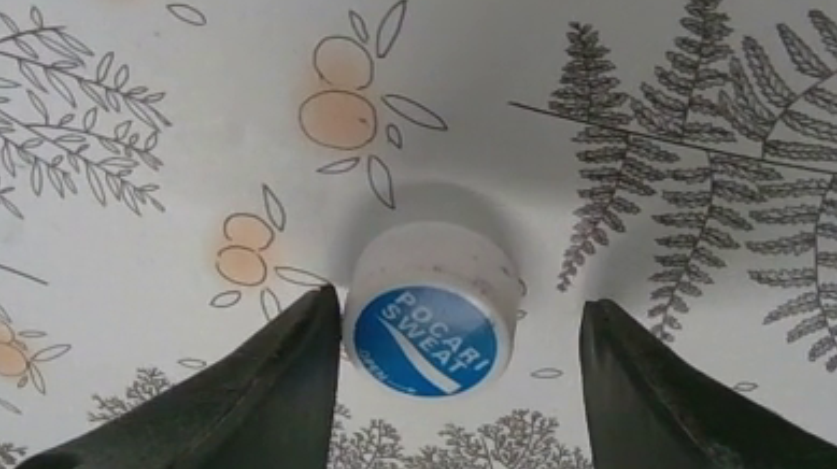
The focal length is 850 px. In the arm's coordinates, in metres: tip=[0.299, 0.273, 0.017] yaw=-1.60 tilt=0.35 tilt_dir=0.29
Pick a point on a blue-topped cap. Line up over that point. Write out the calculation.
Blue-topped cap: pixel (433, 319)
Where the gripper would land: (459, 311)
Offset right in the image ≈ -0.002 m
Offset up in the image ≈ 0.007 m
Image right, in the arm's axes = (cos(yaw), sin(yaw)) = (cos(-1.60), sin(-1.60)) = (-0.029, -1.000)
Image up, in the arm's axes = (-sin(yaw), cos(yaw)) = (1.000, -0.029)
Move = offset right * image right + offset up * image up = -0.002 * (-0.029, -1.000) + 0.007 * (1.000, -0.029) = (0.007, 0.002) m
Target = tip + move = (0.299, 0.273) + (0.007, 0.002) = (0.306, 0.275) m
Distance to move = sqrt(0.007^2 + 0.002^2) = 0.007 m
Lined up before the move (within 0.02 m)? 0.007 < 0.02, so yes
